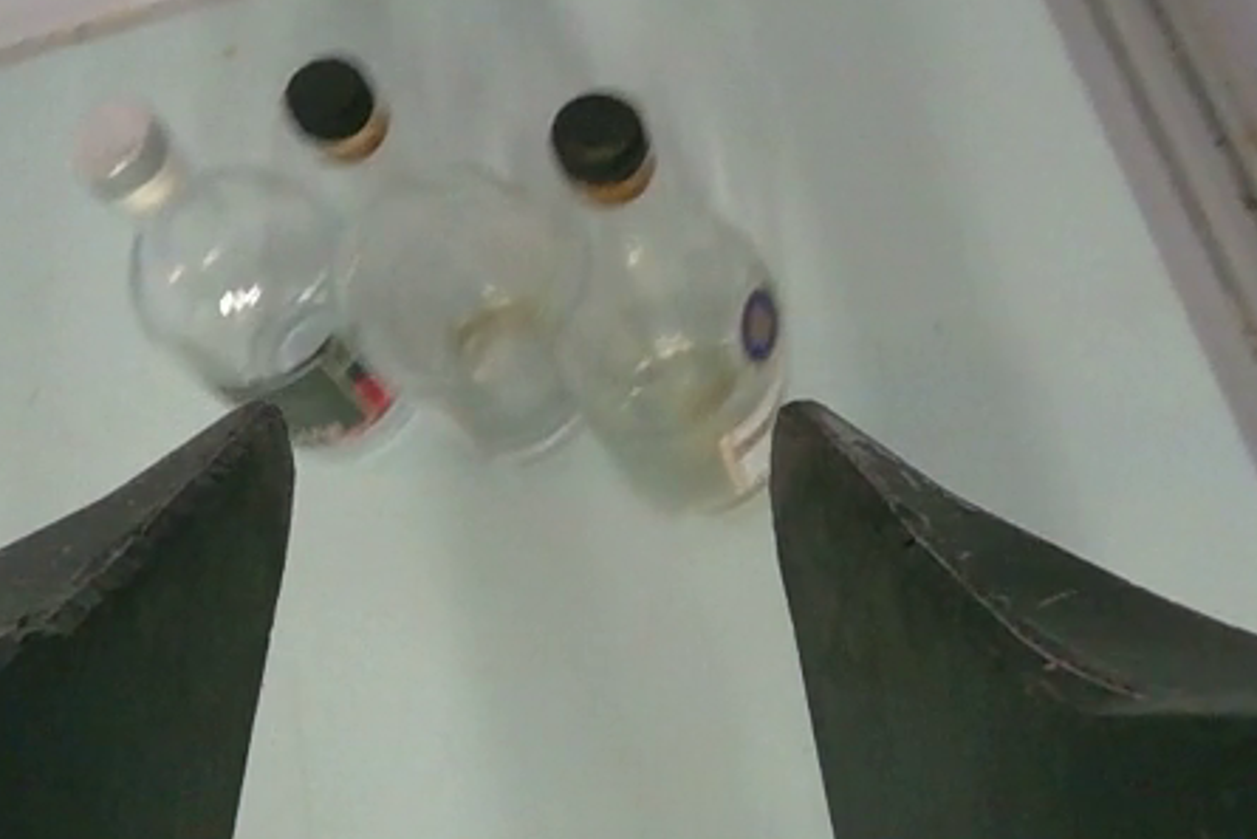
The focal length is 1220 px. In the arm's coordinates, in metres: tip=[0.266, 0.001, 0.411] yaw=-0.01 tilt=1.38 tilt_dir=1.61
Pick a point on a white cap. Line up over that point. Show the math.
White cap: at (125, 148)
Going straight down, the gripper lands at: (772, 764)
Error right in the image ≈ -0.189 m
Error up in the image ≈ 0.184 m
Image right, in the arm's axes = (cos(yaw), sin(yaw)) = (cos(-0.01), sin(-0.01)) = (1.000, -0.010)
Image up, in the arm's axes = (-sin(yaw), cos(yaw)) = (0.010, 1.000)
Move = error right · image right + error up · image up = -0.189 · (1.000, -0.010) + 0.184 · (0.010, 1.000) = (-0.187, 0.186) m
New position = tip + move = (0.266, 0.001) + (-0.187, 0.186) = (0.079, 0.187) m
Length of the move = √((-0.187)² + 0.186²) = 0.264 m
Lined up to begin with (within 0.02 m)? 0.264 ≥ 0.02, so no
